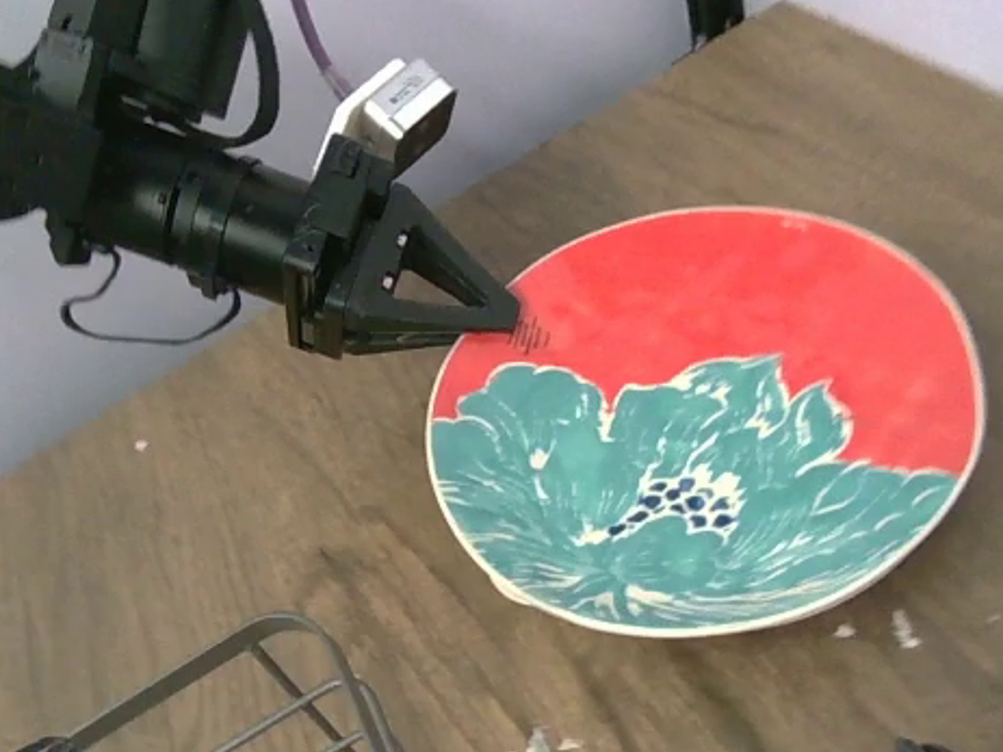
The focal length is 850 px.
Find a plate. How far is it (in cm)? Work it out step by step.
Location: (724, 421)
Edges: (430, 422), (982, 422)
Size in pixels = 982 − 430 = 552 px
Actual size ≈ 20.7 cm
Distance from the camera = focal length × actual size ÷ size in pixels = 850 × 20.7 ÷ 552 = 31.9 cm
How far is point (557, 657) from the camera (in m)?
0.338
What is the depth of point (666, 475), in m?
0.346
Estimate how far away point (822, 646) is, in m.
0.305
